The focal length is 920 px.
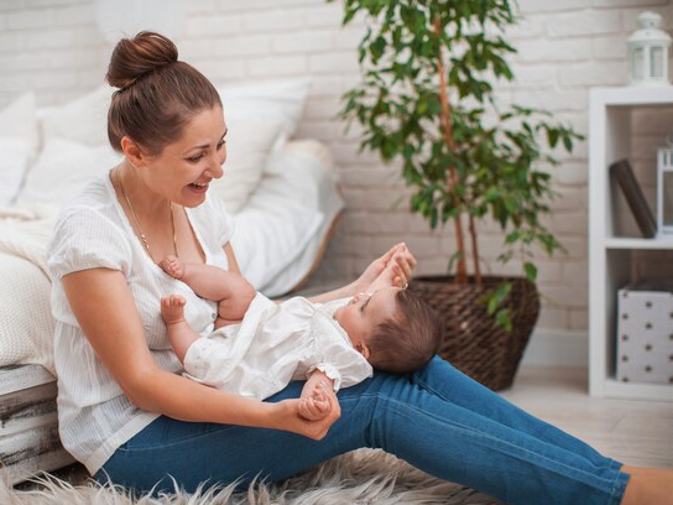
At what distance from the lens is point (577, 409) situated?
254 centimetres

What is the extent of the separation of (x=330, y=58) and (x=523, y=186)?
3.38 feet

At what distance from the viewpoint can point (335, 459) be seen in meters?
1.87

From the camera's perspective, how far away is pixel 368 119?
3.00 metres

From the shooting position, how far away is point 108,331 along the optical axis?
154 centimetres

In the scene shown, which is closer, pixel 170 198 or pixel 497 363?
pixel 170 198

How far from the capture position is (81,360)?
1.68m

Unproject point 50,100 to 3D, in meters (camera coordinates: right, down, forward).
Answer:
(-1.18, -0.62, 3.78)

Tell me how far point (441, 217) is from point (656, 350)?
75cm

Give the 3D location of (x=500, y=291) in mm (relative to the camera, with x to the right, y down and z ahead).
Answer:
(455, 108, 2568)

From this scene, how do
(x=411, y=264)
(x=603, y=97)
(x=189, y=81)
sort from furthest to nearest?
(x=603, y=97) > (x=411, y=264) > (x=189, y=81)

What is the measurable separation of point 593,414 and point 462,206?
2.21ft

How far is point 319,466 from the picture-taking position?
1.84 m

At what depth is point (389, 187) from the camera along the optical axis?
10.8 ft

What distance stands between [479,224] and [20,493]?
1899 mm

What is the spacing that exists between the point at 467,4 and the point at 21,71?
82.9 inches

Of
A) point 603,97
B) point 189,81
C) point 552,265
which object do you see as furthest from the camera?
point 552,265

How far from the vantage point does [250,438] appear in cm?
160

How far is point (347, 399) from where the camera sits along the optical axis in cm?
160

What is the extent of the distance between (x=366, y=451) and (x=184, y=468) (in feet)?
1.47

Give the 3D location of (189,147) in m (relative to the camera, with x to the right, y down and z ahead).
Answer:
(-0.25, -0.18, 1.60)

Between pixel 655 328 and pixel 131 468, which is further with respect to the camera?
pixel 655 328

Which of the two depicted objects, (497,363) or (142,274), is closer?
(142,274)
